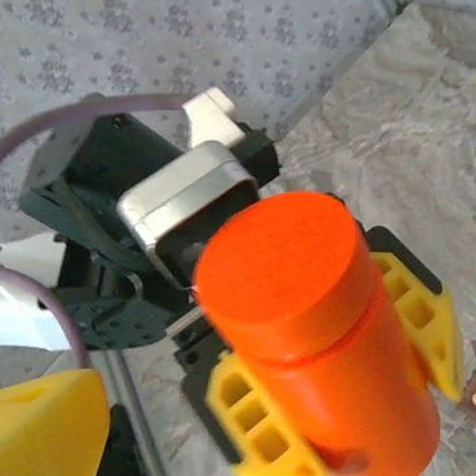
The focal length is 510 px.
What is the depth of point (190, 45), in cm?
74.8
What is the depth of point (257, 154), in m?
0.183
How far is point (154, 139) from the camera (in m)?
0.260
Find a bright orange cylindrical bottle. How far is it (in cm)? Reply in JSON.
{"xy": [289, 281], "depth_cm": 13.2}
